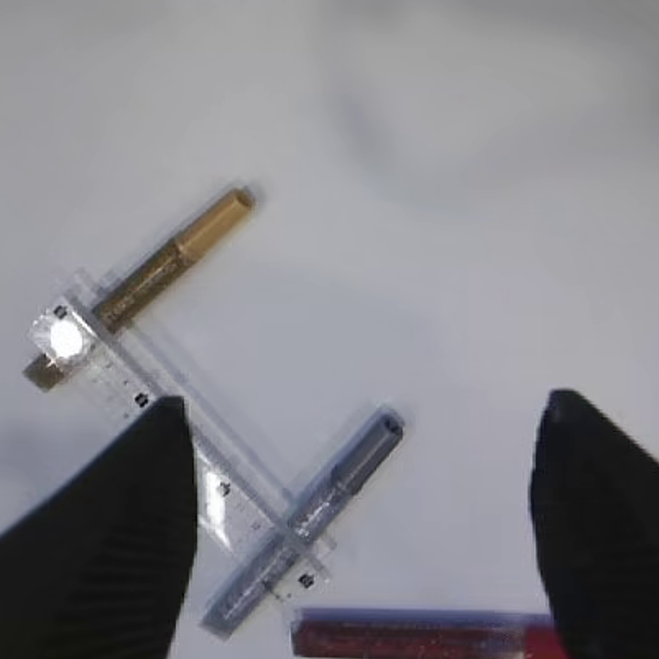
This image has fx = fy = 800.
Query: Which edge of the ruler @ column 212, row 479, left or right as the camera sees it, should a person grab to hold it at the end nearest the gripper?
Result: right
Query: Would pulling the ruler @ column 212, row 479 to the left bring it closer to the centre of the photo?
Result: no
